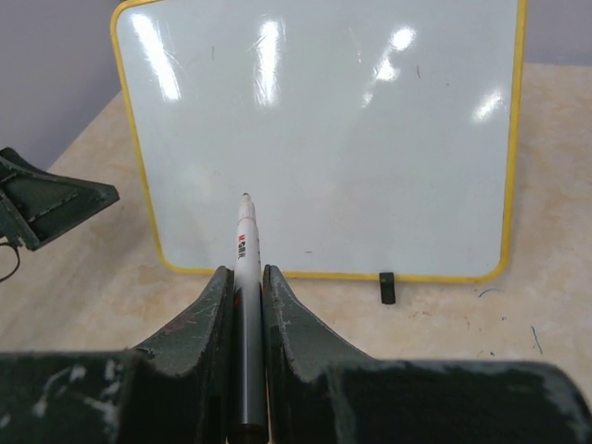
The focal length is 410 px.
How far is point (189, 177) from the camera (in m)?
0.42
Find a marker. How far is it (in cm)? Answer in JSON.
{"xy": [249, 420], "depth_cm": 8.6}
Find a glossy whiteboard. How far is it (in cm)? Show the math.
Pixel: (322, 100)
Opposite edges: (133, 135), (515, 135)
Size in the image = 515 - 133 = 382 px
True size ≈ 34.6 cm
Depth = focal length × true size / size in the image = 410 × 34.6 / 382 = 37.1 cm
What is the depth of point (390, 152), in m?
0.35
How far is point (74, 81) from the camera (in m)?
0.76
